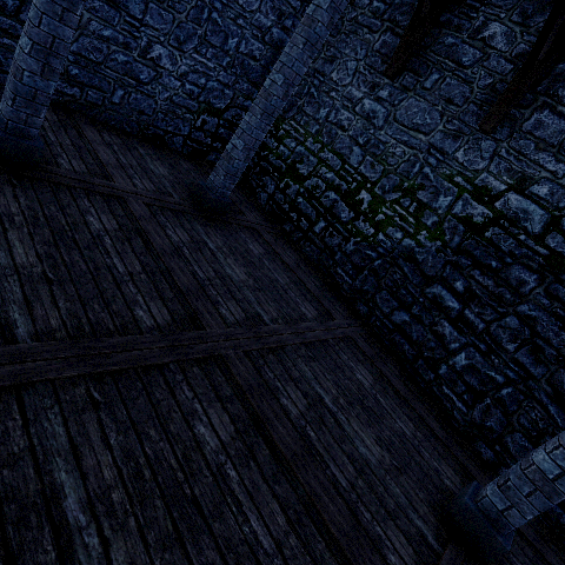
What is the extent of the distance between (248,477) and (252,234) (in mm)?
5096

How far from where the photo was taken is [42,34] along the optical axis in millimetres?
3784

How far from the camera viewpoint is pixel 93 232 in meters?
4.43

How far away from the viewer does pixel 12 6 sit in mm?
5450

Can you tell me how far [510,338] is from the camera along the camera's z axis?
236 inches

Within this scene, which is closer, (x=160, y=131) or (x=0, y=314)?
(x=0, y=314)

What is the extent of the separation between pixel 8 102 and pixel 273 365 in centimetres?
426

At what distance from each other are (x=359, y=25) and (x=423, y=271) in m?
5.54

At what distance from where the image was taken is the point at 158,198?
6.11 m

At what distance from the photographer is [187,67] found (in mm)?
7660

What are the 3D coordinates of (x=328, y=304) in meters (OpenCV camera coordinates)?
(0.84, 0.39, 7.00)

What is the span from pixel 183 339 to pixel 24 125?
3184 mm

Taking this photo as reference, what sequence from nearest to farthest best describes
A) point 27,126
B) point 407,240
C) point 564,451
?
point 564,451, point 27,126, point 407,240

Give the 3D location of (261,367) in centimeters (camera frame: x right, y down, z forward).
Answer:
(-25, 98, 438)

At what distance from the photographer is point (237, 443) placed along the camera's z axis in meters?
3.35

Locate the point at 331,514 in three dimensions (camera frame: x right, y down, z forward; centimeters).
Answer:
(41, 199, 333)

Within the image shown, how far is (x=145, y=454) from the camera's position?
109 inches

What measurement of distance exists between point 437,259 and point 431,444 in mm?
3145

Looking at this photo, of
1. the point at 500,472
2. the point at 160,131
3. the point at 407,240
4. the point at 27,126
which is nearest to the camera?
the point at 27,126

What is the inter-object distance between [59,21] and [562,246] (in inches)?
285

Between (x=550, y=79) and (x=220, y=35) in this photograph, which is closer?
(x=550, y=79)

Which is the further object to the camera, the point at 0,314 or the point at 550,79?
the point at 550,79

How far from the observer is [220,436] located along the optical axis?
3.30m
